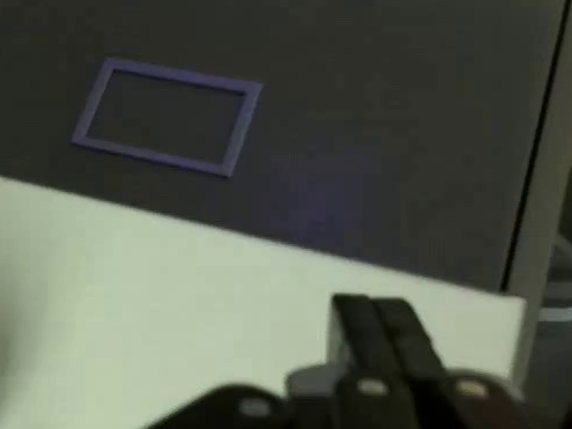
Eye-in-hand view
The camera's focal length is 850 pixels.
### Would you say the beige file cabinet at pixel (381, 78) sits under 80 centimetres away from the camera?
Yes

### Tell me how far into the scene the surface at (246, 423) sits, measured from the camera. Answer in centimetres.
Approx. 11.4 centimetres

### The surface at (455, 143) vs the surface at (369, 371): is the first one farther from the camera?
Yes

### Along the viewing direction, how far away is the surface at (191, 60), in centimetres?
Approx. 48.9 centimetres

